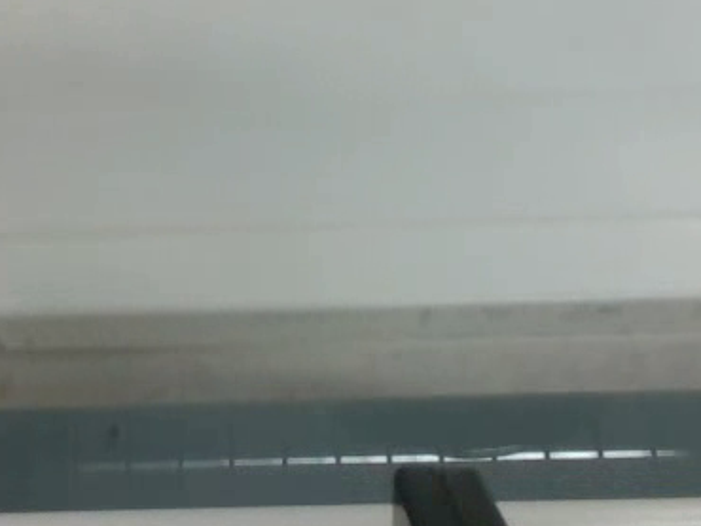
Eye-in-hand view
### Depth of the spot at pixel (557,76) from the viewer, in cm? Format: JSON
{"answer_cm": 28.1}

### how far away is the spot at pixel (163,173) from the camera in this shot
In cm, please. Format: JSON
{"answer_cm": 26.3}

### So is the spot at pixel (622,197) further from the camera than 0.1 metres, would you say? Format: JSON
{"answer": true}

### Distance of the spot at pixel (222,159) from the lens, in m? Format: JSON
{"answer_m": 0.266}

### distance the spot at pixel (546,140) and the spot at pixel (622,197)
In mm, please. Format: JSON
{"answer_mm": 22}

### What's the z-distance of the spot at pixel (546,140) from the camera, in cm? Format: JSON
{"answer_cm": 27.2}

